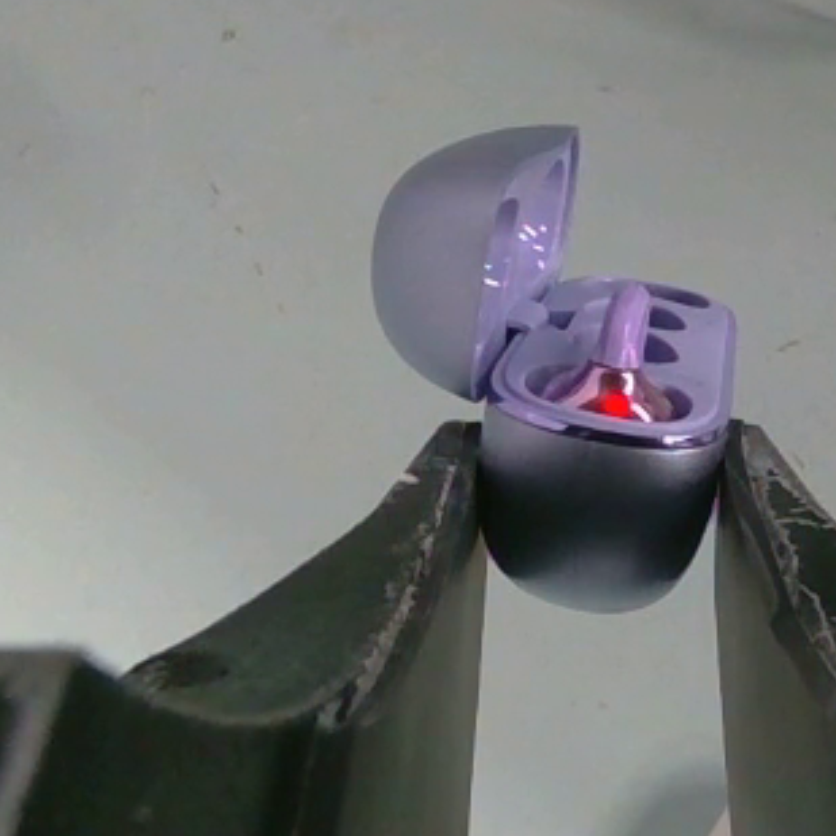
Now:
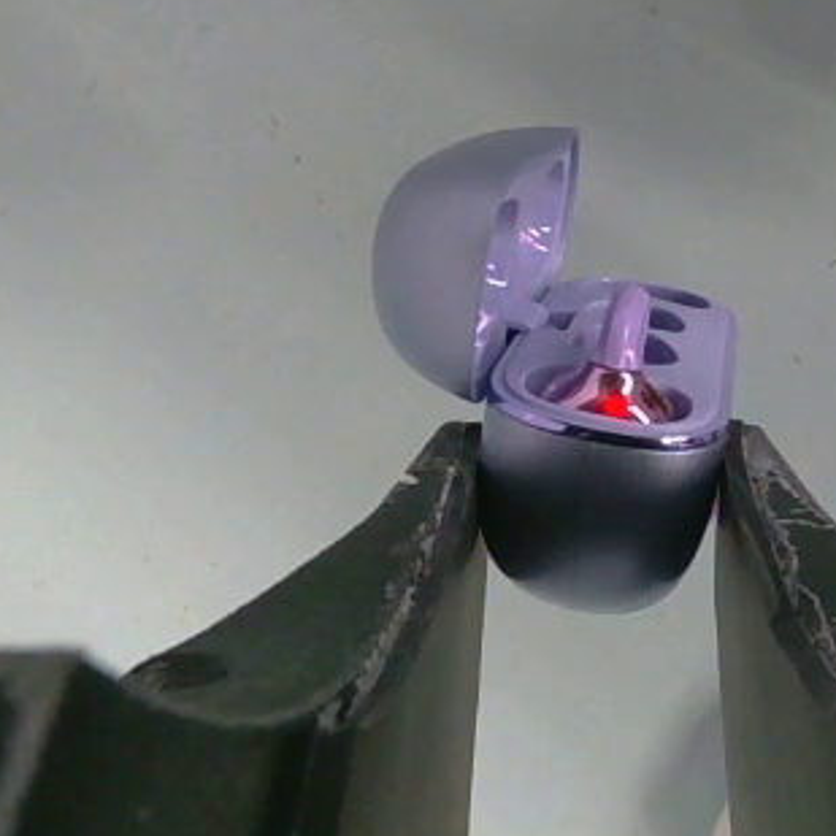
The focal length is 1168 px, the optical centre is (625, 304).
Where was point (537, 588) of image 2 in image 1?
on the gripper
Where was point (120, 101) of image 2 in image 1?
[55, 162]
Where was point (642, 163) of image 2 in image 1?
[592, 243]
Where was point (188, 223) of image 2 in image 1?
[121, 290]
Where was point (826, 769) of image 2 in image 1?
on the gripper
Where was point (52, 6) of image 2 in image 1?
out of view
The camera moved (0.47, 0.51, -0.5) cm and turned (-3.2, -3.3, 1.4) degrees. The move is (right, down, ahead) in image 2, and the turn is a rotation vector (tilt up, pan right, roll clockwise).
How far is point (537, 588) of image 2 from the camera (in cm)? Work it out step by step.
Match in image 1: it moves with the camera, so can't triangulate
Depth by eye ≈ 9.1 cm
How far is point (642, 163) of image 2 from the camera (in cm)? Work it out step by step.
Match in image 1: (592, 243)
Lens distortion: small
Without the rotation = (592, 243) rotated by (3.2, 3.3, -1.4) degrees = (657, 177)
Parallax in x = 657 − 642 = 15 px
Pixels from centre = 657 − 625 = 32 px
Depth = (focal length × move right − pixels from centre × move ahead) ÷ parallax = (1168 × 0.47 − 32 × (-0.5)) ÷ 15 = (548.96 − (-16)) ÷ 15 = 564.96 ÷ 15 = 37.7 cm
